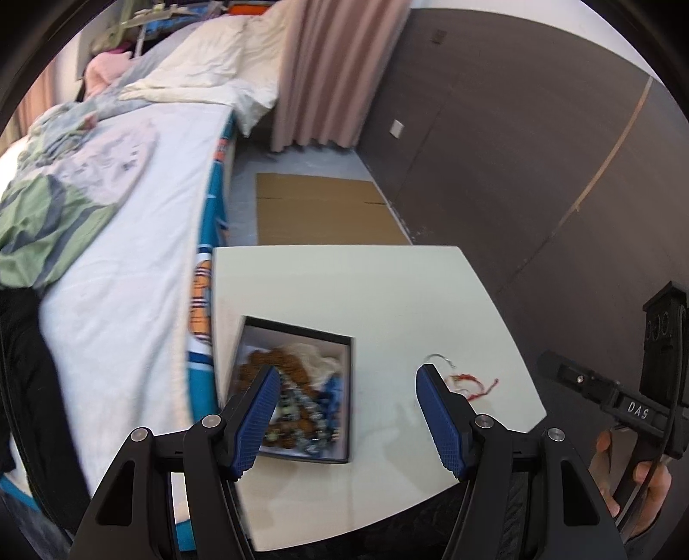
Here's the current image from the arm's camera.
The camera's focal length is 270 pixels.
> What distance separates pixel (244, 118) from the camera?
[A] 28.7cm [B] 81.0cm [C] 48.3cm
B
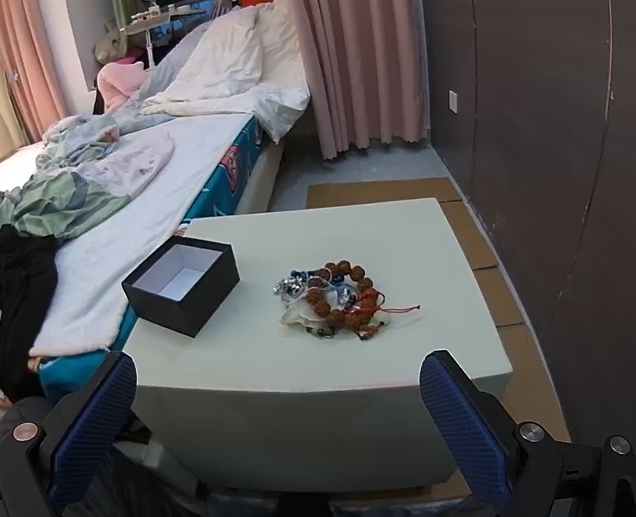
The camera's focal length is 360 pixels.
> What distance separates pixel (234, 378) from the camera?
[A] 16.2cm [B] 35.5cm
B
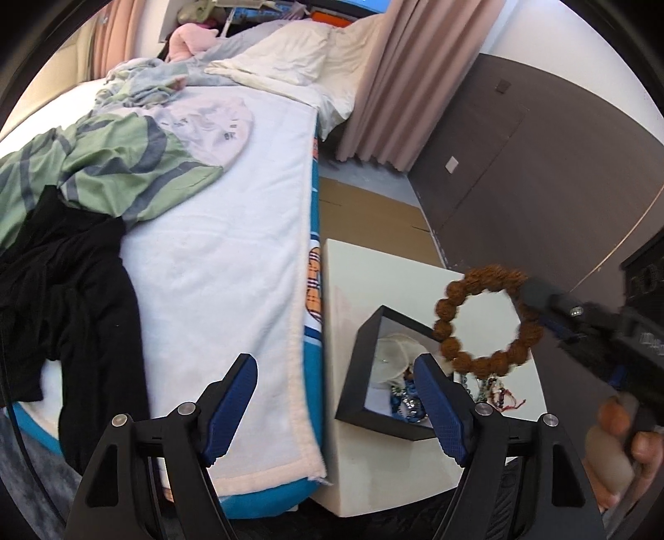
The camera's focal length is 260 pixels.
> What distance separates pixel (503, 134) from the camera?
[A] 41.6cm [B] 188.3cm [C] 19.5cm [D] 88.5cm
D
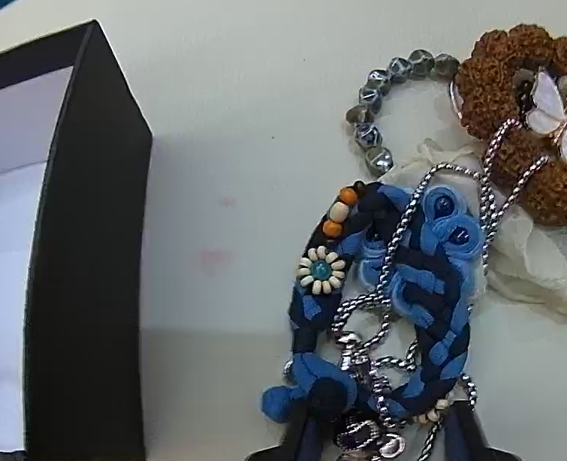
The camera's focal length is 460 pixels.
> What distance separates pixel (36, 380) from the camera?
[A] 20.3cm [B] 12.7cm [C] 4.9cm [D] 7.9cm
D
